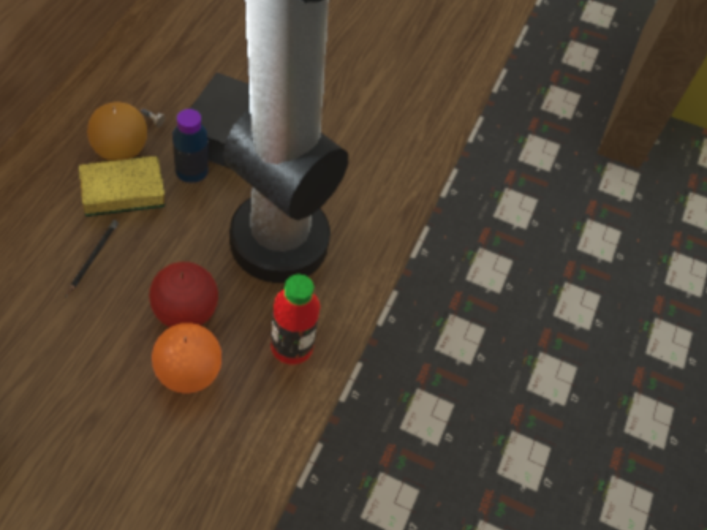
depth reading for the bottle at [294, 321]:
91.5 centimetres.
camera-to-sponge at [120, 185] distance:
107.2 centimetres.
pixel [98, 143] depth:
108.2 centimetres.
